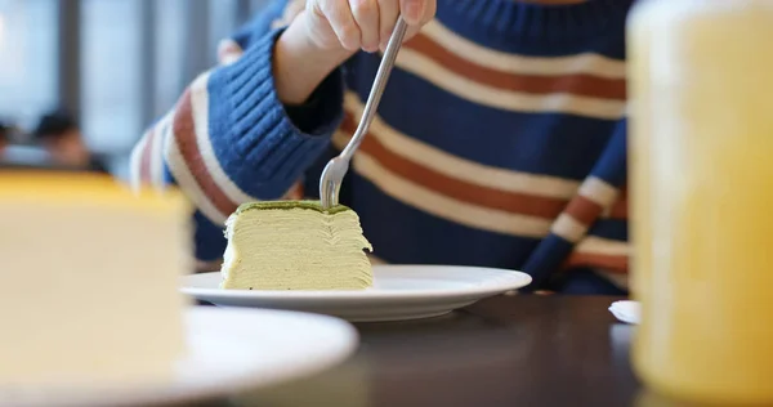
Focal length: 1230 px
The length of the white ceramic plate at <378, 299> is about 18 centimetres.
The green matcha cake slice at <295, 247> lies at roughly 73 centimetres from the camera.
